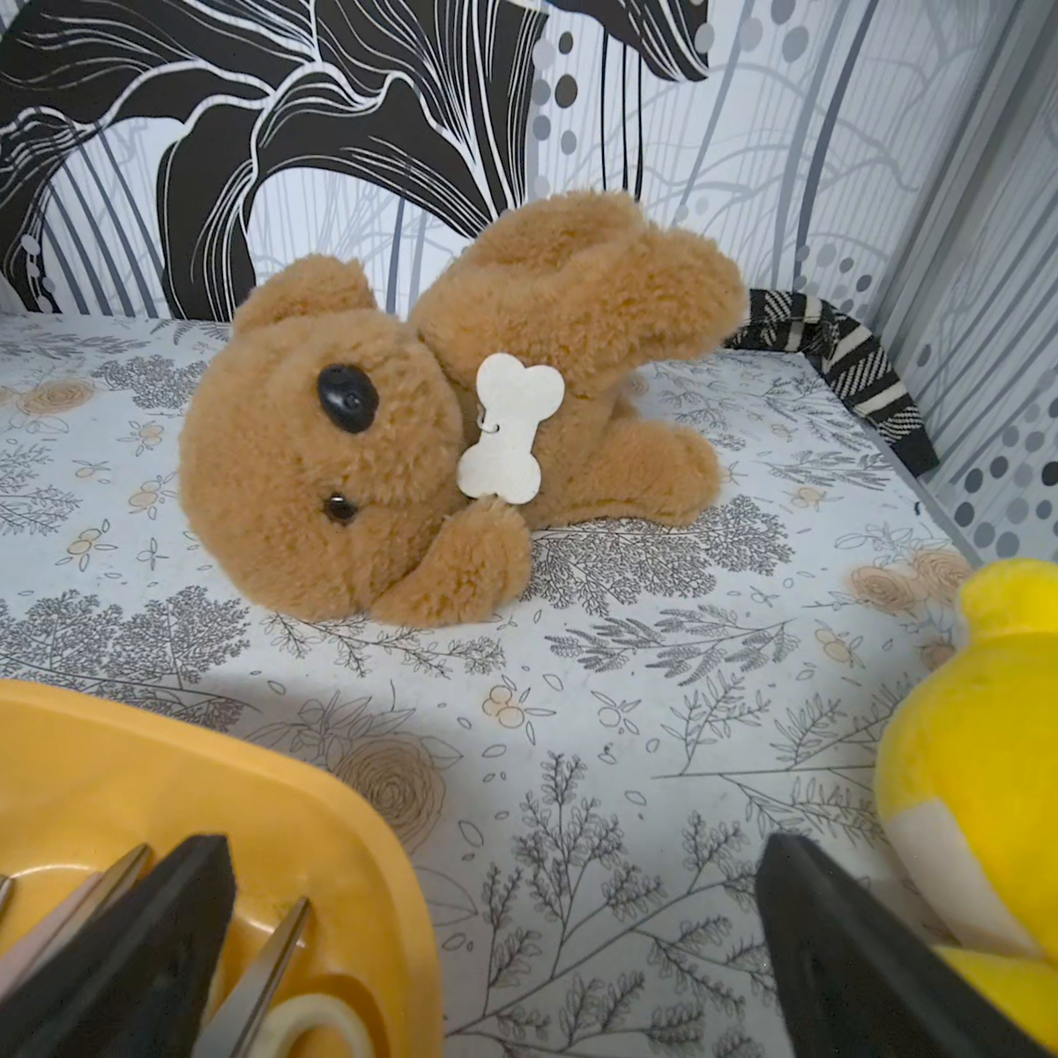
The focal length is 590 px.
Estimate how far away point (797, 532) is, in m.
0.300
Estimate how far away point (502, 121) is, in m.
0.388
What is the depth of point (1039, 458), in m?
0.335
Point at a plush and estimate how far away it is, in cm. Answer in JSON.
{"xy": [330, 431], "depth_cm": 18.3}
